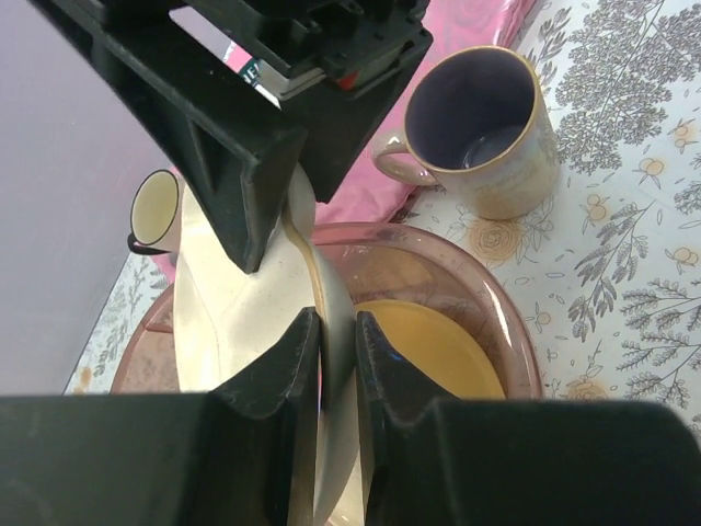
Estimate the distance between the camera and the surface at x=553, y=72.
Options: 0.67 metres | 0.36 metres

0.36 metres

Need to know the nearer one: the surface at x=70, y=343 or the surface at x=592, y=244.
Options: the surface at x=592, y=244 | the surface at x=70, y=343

the surface at x=592, y=244

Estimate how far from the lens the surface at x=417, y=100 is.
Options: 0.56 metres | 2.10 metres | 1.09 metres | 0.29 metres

0.29 metres

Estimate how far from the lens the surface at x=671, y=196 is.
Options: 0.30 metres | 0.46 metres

0.30 metres

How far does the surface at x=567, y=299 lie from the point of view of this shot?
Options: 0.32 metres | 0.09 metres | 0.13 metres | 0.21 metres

0.32 metres

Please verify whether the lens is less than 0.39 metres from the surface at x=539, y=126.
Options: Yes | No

Yes

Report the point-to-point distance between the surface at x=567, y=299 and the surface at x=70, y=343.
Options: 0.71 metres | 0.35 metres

0.71 metres

